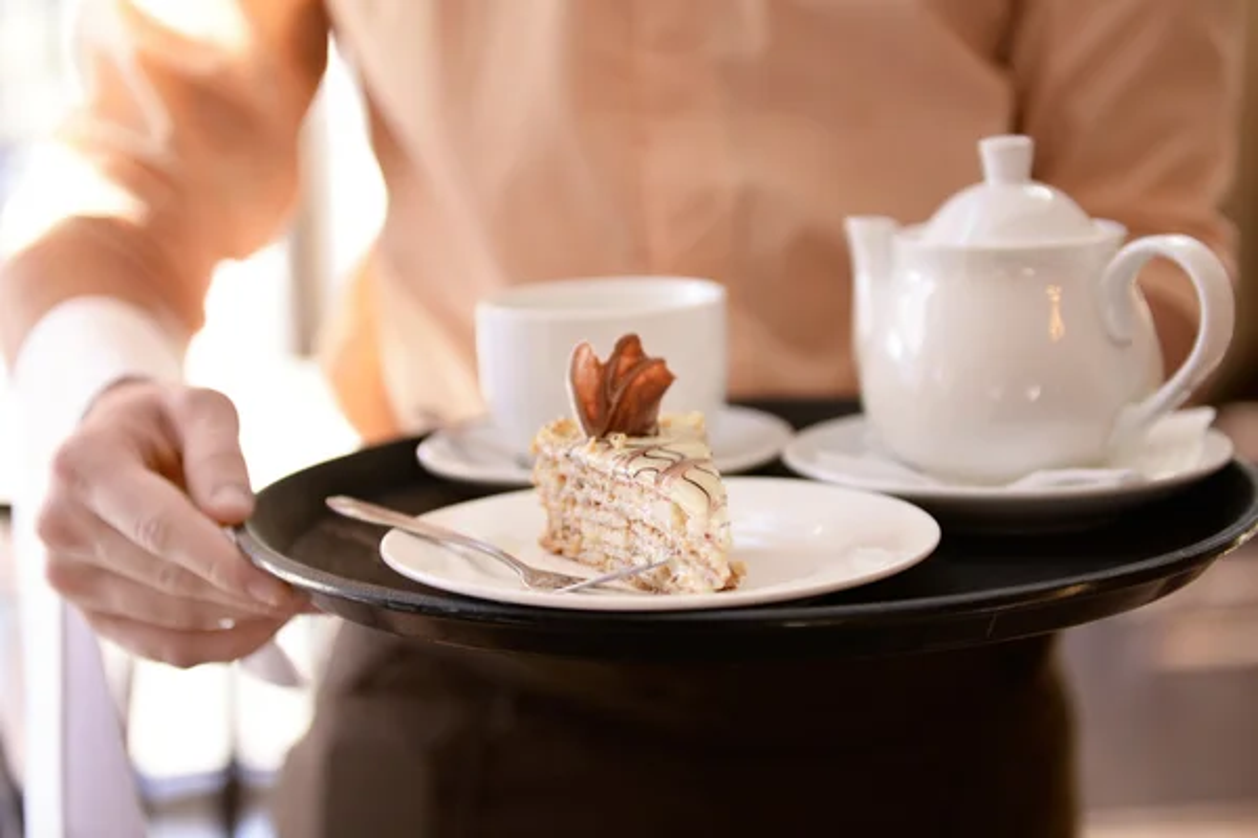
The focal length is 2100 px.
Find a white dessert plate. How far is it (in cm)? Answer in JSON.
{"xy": [762, 537], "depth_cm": 78.1}
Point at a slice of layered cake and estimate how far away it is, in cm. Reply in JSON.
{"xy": [634, 478], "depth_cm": 77.4}
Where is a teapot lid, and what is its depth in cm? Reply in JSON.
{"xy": [1007, 204], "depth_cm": 82.4}
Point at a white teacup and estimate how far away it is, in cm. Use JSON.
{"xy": [600, 321], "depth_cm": 86.3}
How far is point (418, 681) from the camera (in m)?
0.860
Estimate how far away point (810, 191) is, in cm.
103.0
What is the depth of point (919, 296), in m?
0.831
